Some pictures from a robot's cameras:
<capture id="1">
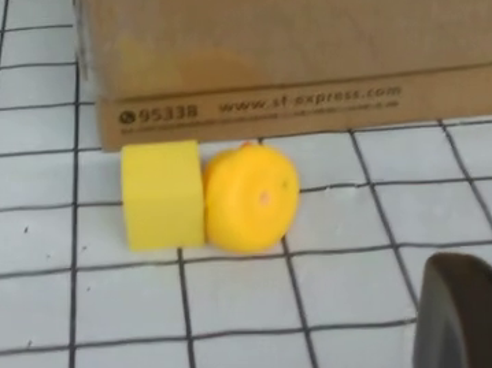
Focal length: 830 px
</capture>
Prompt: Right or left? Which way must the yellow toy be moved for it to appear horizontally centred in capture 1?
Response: Right

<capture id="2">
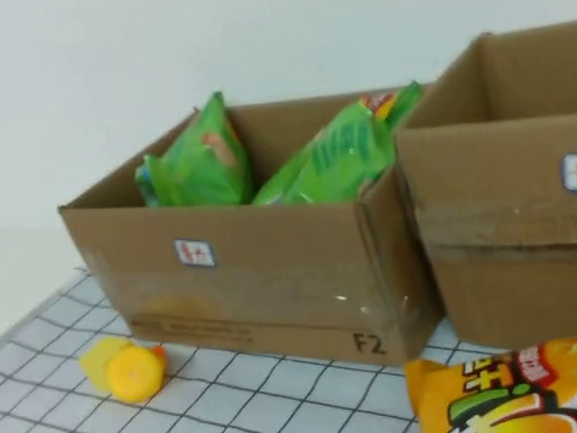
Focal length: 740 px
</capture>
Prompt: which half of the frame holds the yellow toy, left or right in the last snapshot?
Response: Left

